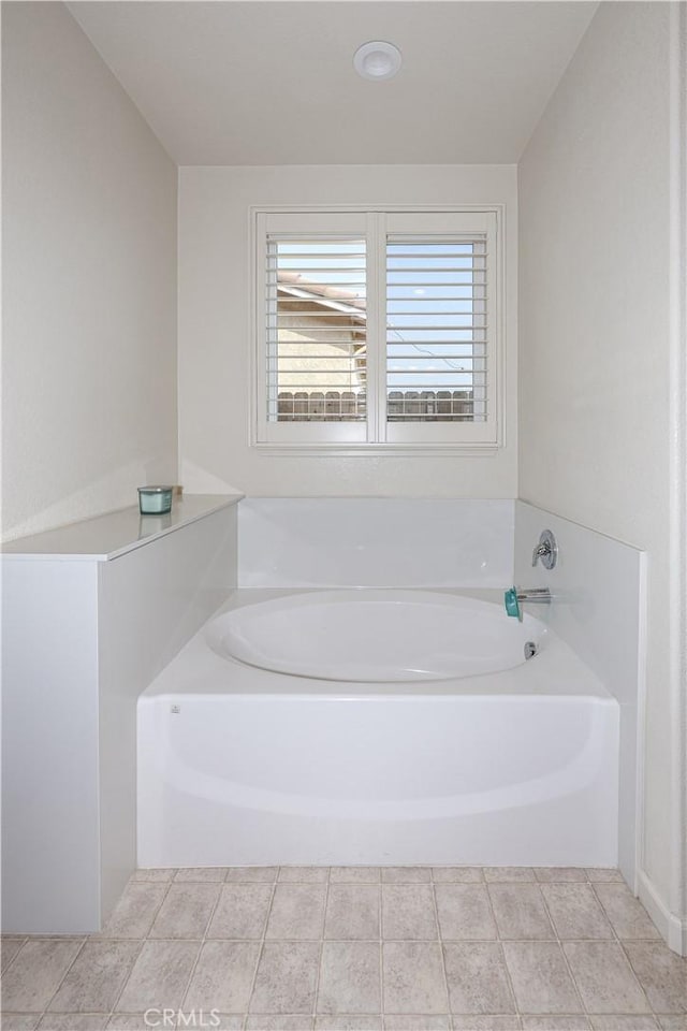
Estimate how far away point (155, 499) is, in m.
2.092
